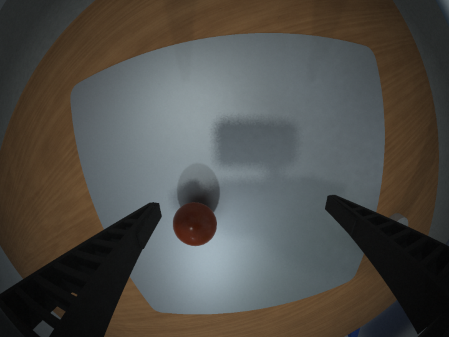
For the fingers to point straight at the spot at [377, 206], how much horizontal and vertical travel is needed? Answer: 219 millimetres right, 61 millimetres down
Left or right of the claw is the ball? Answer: left
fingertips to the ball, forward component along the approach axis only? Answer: roughly 37 millimetres
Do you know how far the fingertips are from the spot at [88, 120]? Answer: roughly 195 millimetres
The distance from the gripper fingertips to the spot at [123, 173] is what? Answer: roughly 144 millimetres
